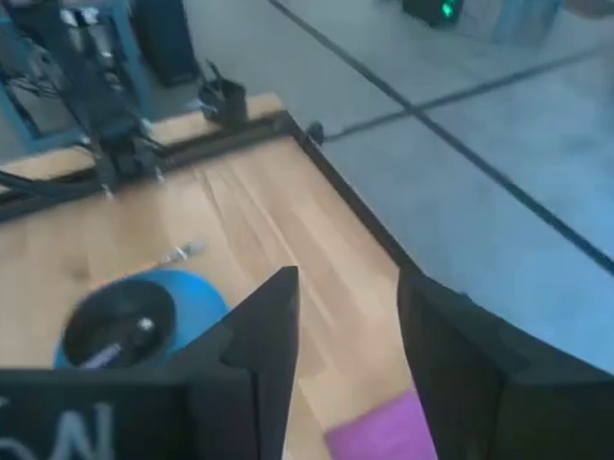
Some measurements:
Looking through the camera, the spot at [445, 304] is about 8.4 centimeters away.
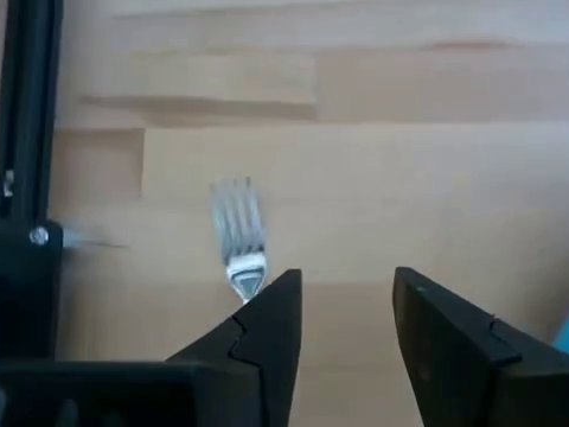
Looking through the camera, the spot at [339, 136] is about 23.3 centimeters away.
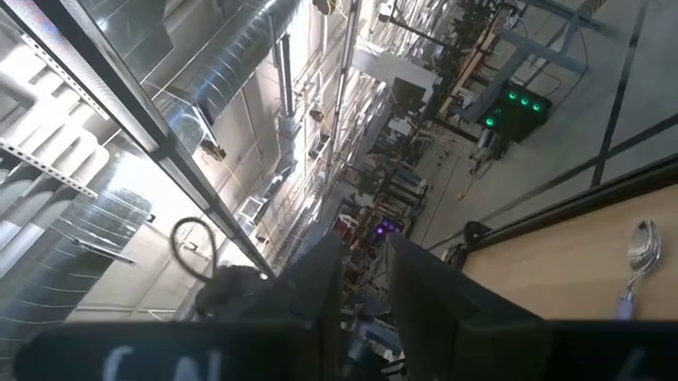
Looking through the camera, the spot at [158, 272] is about 353.1 centimeters away.
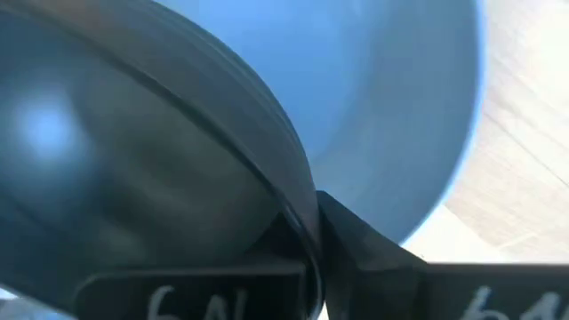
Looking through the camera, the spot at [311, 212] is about 8.0 centimeters away.
